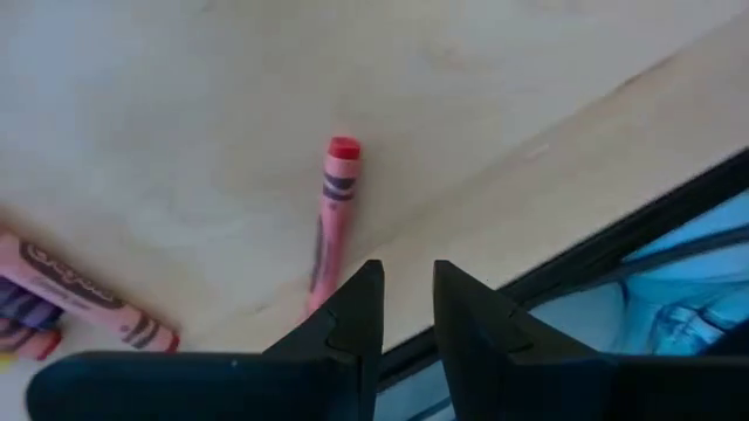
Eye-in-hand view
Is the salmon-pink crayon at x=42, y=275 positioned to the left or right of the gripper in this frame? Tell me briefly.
To reach the salmon-pink crayon at x=42, y=275, the hand has to go left.
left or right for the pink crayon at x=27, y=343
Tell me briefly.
To bring the tool in line with the pink crayon at x=27, y=343, nudge it left.
